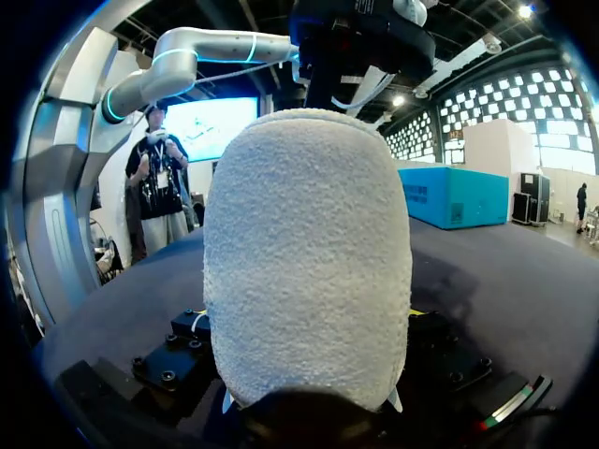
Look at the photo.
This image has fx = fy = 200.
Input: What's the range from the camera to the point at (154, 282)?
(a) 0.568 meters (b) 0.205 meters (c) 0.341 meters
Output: (b) 0.205 meters
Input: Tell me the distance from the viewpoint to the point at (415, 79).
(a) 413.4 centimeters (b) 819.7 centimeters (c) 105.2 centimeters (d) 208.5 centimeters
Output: (a) 413.4 centimeters
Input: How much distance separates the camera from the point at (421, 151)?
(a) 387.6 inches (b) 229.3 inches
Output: (b) 229.3 inches
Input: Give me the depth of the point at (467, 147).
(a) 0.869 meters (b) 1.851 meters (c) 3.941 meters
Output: (c) 3.941 meters
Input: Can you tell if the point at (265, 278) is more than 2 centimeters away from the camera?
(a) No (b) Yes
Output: (b) Yes
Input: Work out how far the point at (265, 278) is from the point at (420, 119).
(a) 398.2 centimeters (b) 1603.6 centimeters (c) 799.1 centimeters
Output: (c) 799.1 centimeters
